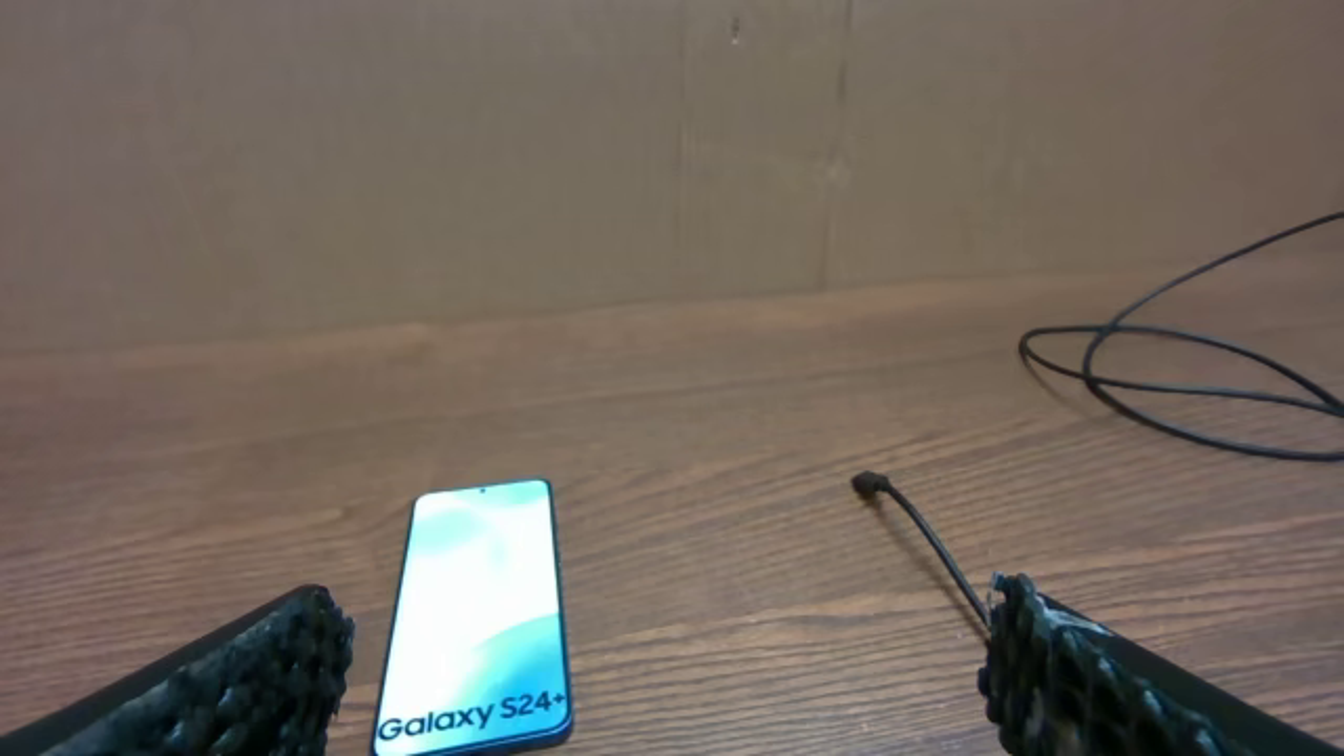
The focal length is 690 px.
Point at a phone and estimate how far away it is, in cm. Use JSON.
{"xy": [473, 700], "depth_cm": 26.7}
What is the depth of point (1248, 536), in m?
0.36
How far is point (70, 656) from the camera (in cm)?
29.6
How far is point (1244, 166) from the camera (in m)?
0.72
